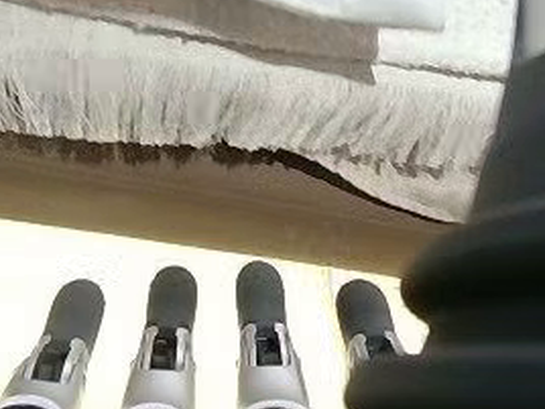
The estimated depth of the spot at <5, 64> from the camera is 0.223 m.
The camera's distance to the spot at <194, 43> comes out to 0.236 m.
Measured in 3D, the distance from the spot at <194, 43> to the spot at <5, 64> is 0.072 m.
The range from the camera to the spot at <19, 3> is 0.221 m.
